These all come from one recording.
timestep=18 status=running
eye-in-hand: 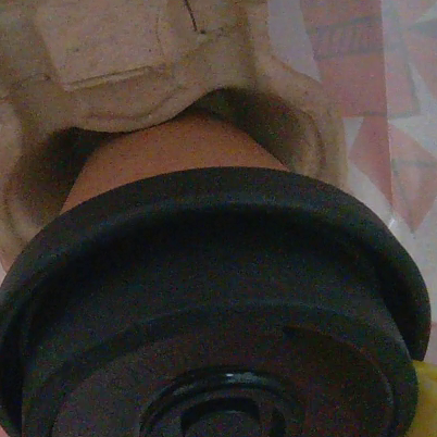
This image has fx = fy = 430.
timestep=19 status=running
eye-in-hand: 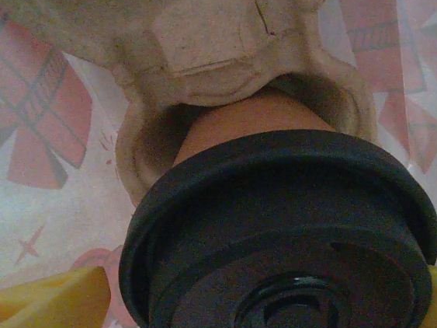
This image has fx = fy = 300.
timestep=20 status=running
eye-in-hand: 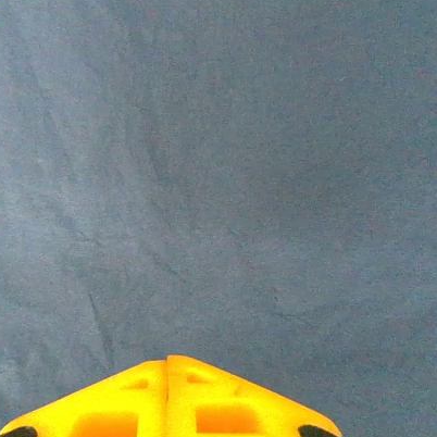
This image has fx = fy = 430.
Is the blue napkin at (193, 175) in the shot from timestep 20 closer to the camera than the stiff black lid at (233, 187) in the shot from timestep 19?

no

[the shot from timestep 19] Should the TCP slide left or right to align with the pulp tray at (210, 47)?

left

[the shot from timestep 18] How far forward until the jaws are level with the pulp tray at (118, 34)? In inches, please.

about 1.4 inches

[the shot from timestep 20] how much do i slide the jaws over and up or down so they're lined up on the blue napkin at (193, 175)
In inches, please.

0.3 inches right / 1.2 inches up

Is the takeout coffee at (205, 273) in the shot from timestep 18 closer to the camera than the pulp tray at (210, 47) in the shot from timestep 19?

yes

